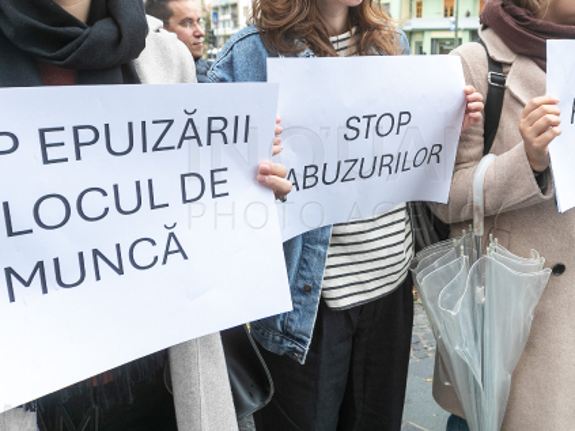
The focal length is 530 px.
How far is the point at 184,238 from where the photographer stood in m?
1.26

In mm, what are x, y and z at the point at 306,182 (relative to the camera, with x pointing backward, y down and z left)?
(-1493, -95, -60)

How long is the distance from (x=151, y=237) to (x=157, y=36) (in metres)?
0.54

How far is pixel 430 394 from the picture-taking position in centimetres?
323

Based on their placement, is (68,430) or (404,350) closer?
(68,430)

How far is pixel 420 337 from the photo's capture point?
12.3 feet

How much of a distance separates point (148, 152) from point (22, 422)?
1.97 ft

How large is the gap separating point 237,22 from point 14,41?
75396 millimetres

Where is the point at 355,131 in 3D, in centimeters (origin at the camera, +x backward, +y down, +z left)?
(-154, -25, -20)

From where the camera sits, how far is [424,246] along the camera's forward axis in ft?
6.19

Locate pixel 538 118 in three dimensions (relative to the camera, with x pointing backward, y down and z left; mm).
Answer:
(-1444, -278, -724)

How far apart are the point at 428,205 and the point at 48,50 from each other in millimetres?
1253

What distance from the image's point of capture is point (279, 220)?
56.6 inches

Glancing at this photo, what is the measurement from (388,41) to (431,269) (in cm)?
77

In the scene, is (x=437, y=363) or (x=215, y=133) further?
(x=437, y=363)

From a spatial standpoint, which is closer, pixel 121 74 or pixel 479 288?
pixel 121 74

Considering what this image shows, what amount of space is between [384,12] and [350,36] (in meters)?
0.17

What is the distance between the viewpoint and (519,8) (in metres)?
1.61

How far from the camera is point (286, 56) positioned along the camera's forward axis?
1.54 metres

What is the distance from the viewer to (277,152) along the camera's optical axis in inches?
54.5

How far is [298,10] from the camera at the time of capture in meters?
1.54
